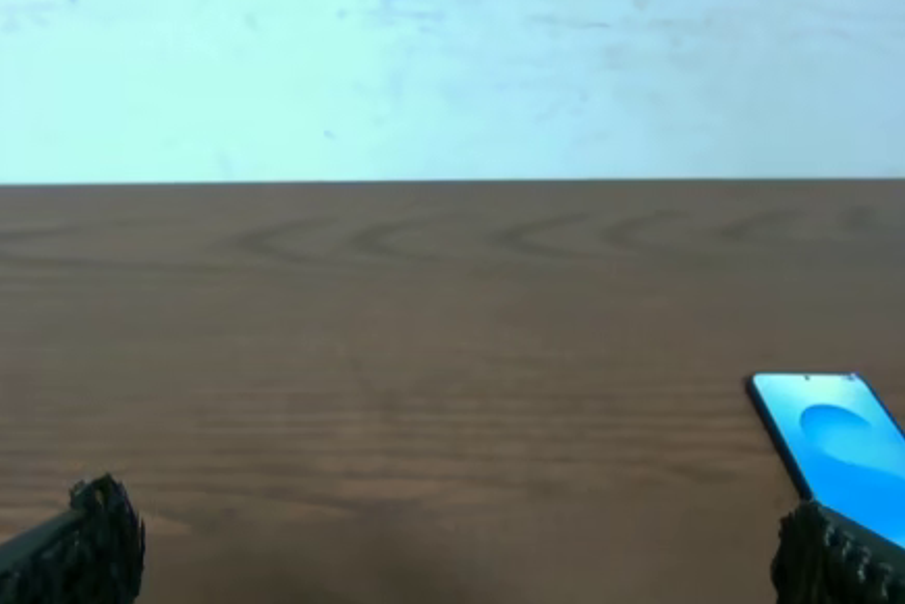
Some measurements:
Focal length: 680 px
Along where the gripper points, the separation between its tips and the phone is 207 millimetres.
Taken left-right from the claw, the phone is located 209 millimetres to the right.
